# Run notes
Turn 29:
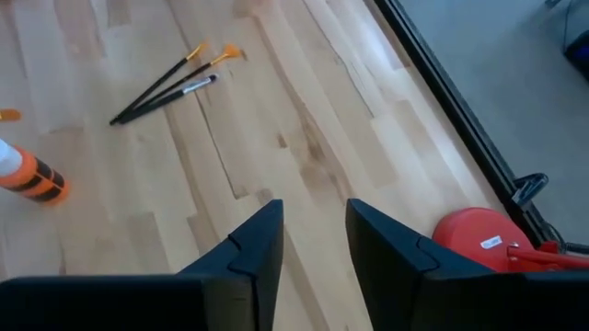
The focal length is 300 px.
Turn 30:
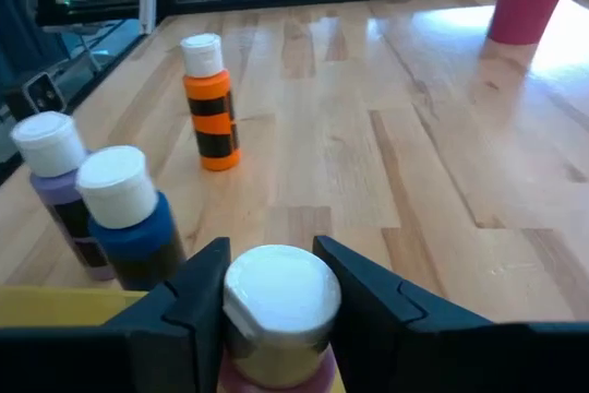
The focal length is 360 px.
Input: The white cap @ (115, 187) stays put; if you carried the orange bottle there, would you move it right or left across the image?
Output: Left
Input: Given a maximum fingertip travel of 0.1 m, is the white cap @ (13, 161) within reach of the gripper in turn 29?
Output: No
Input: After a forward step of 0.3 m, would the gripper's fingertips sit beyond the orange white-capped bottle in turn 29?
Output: Yes
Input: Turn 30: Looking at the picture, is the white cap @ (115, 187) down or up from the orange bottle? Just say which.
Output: Down
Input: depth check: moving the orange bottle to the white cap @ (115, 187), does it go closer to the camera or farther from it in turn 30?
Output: Closer
